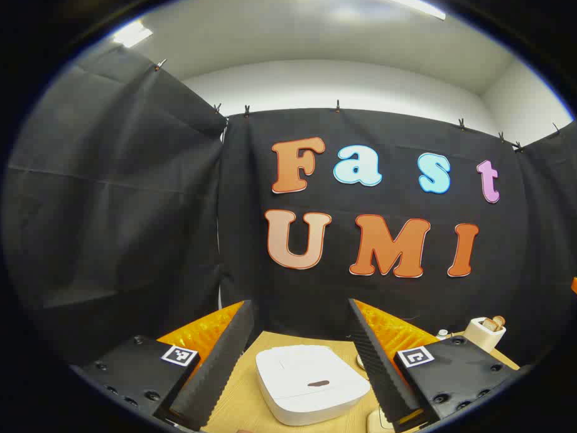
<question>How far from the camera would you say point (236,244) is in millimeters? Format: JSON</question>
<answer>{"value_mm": 1019}</answer>
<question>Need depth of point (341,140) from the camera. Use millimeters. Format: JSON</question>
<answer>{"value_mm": 882}</answer>
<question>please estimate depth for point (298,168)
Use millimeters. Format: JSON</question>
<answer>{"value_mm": 935}</answer>
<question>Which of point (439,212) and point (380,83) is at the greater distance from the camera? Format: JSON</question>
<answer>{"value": "point (380,83)"}</answer>
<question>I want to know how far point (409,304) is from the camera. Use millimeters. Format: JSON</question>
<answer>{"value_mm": 694}</answer>
